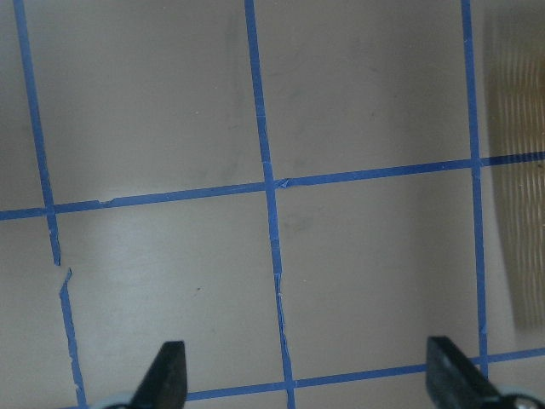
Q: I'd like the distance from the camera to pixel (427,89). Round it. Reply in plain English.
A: I'd estimate 44 cm.
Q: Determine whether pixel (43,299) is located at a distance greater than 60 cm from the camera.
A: No
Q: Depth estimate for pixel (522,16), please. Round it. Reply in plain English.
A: Approximately 44 cm.
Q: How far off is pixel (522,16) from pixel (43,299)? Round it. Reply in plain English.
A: Estimated: 62 cm.
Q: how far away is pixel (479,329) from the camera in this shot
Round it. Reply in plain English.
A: Close to 48 cm.
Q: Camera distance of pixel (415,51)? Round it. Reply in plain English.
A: 44 cm or so.
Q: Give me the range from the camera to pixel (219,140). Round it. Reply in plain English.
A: About 44 cm from the camera.
